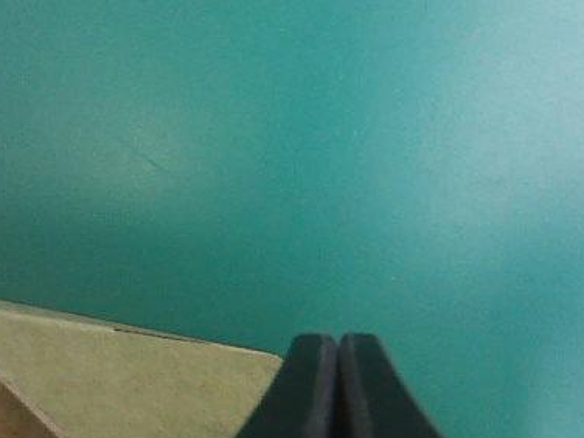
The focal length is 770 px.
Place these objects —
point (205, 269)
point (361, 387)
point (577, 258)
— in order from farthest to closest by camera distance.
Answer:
1. point (205, 269)
2. point (577, 258)
3. point (361, 387)

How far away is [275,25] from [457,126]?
8.2 centimetres

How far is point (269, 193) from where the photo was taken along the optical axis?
0.989ft

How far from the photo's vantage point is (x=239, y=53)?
0.304m

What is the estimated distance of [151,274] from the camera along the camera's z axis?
320 mm

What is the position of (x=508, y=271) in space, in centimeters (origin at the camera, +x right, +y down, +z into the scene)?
(7.7, 1.8, 27.0)

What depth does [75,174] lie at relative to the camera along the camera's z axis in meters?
0.332

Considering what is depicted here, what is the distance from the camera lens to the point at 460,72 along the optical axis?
0.274m

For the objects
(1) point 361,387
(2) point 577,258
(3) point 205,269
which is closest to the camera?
(1) point 361,387

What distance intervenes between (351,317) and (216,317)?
5.6 centimetres

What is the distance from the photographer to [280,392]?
9.9 cm

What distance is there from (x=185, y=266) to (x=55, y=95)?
96 mm

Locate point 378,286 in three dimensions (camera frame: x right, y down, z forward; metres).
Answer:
(0.032, 0.025, 0.287)

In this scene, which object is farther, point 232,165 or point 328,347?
point 232,165

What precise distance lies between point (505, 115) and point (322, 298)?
0.317ft

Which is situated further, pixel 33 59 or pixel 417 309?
pixel 33 59

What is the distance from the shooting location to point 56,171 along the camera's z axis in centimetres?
33.6

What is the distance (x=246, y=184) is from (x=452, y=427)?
12.0 cm

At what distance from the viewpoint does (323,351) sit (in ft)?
0.363

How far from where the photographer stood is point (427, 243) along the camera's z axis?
280mm

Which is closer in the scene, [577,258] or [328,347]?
[328,347]

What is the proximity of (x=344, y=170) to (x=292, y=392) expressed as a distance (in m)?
0.197

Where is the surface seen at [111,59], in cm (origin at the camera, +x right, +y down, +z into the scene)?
(-7.6, -6.7, 32.5)
